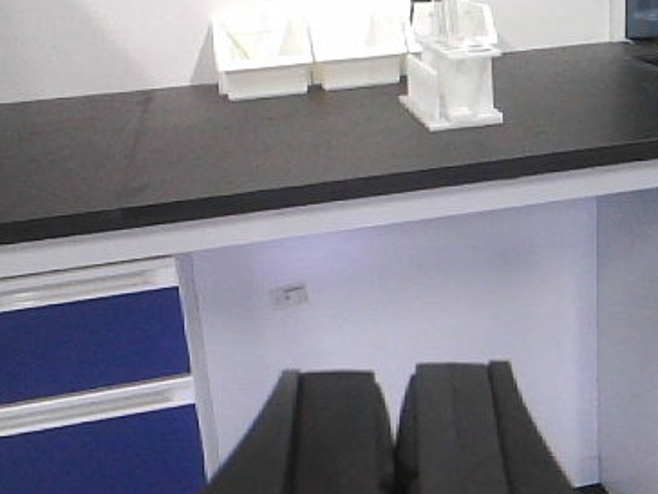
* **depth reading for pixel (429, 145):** 1.07 m.
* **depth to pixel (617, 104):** 1.20 m.
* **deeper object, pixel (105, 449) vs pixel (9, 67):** Pixel (9, 67).
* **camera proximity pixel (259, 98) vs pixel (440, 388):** Pixel (440, 388).
